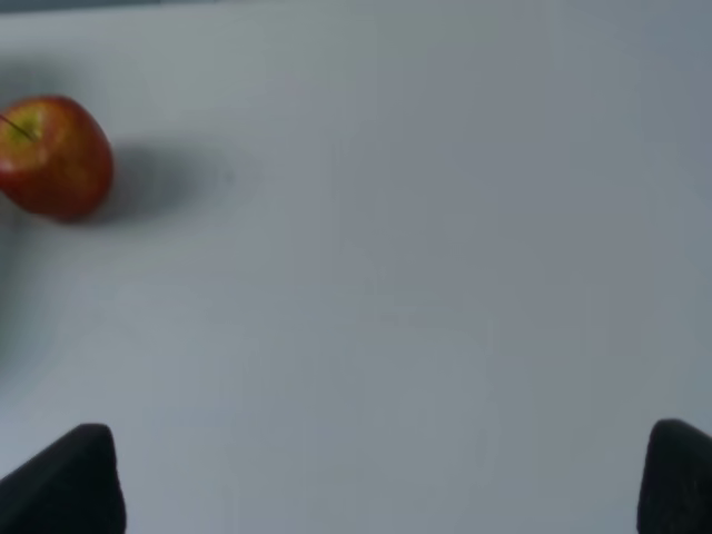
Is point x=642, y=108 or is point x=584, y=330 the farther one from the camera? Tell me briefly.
Ranking point x=642, y=108 and point x=584, y=330 by depth, the farther comes out as point x=642, y=108.

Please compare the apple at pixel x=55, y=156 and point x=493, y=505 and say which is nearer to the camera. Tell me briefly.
Of point x=493, y=505 and the apple at pixel x=55, y=156, the one nearer the lens is point x=493, y=505.

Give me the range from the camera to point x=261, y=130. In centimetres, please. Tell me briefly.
Point x=261, y=130 is at a depth of 53.2 centimetres.

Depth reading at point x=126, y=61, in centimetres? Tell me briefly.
From the lens, point x=126, y=61 is about 58.2 centimetres away.

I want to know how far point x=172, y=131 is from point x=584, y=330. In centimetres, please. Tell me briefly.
The segment joining point x=172, y=131 and point x=584, y=330 has a length of 34.5 centimetres.

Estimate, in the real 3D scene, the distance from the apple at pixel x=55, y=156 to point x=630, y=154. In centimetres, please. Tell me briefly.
The distance of the apple at pixel x=55, y=156 from point x=630, y=154 is about 40.1 centimetres.

